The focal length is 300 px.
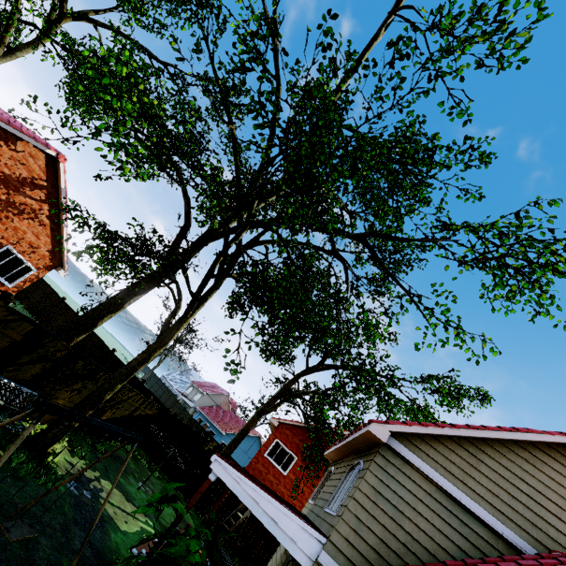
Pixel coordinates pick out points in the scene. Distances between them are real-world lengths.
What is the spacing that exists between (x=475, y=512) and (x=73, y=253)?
12.1m

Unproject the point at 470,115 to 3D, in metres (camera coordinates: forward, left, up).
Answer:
(10.44, -6.40, 5.72)

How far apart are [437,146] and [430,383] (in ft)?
35.8

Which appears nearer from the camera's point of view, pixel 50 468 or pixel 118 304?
pixel 50 468

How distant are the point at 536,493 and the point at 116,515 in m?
11.4

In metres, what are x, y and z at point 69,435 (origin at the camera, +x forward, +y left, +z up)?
(10.57, 7.68, -5.49)

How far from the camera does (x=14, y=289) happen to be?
49.0ft

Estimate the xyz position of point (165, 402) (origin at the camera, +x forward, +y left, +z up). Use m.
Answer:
(47.07, 18.79, -19.10)

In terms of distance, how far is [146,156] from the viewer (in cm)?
1062

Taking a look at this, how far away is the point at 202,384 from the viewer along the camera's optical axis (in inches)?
2479

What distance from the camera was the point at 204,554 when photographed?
6835mm

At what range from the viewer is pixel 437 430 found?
776cm

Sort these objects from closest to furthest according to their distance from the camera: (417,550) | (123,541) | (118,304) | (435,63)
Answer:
(435,63) → (417,550) → (123,541) → (118,304)

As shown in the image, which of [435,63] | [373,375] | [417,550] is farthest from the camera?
[373,375]

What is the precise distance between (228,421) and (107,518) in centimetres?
4055

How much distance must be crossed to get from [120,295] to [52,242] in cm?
500

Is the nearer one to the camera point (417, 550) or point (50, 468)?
point (417, 550)

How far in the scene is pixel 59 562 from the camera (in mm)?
5647

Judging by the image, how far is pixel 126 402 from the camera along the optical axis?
1302 centimetres

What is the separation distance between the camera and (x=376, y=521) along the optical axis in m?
6.90

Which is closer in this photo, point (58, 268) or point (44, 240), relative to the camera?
point (44, 240)

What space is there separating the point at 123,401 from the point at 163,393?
137 feet

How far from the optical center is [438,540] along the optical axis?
6739 mm
